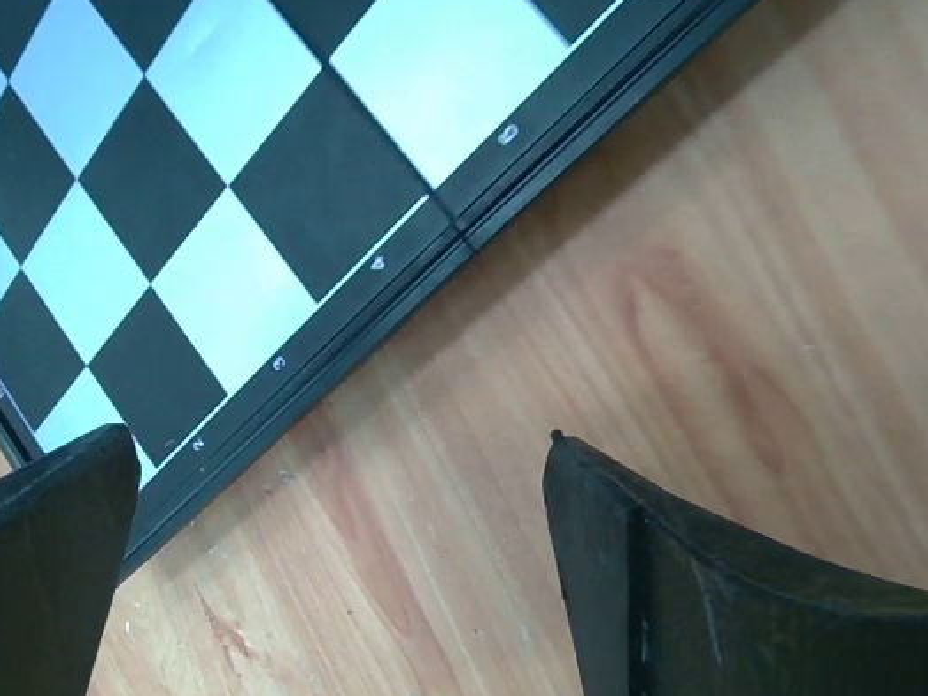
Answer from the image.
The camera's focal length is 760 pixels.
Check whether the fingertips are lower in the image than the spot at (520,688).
no

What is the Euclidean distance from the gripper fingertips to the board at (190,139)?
8.3 cm

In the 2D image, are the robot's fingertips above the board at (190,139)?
no

